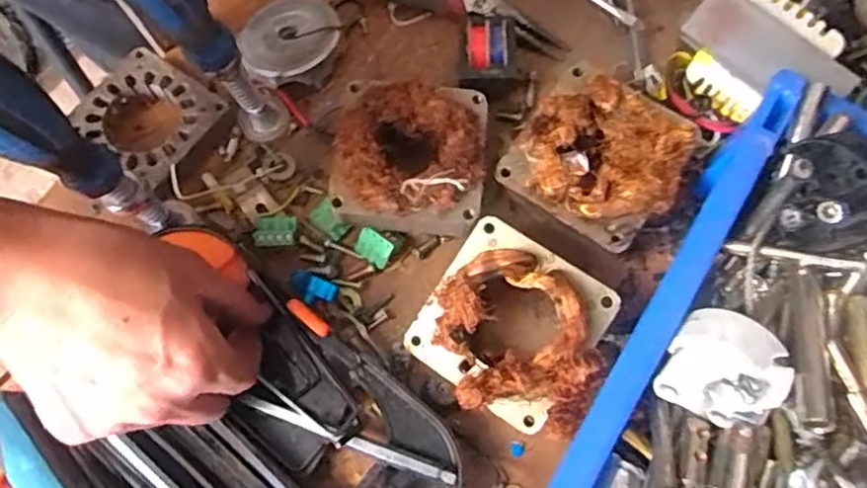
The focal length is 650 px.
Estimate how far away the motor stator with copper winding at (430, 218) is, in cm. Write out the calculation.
Edge pixels: (328, 184), (483, 184)
Actual size ≈ 8.6 cm
Size in the image = 483 - 328 = 155 px
Depth = focal length × actual size / size in the image = 650 × 8.6 / 155 = 36.1 cm
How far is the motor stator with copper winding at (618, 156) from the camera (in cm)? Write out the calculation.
Edge pixels: (530, 113), (674, 203)
Actual size ≈ 9.2 cm
Size in the image = √((674 - 530)² + (203 - 113)²) = 170 px
Depth = focal length × actual size / size in the image = 650 × 9.2 / 170 = 35.2 cm
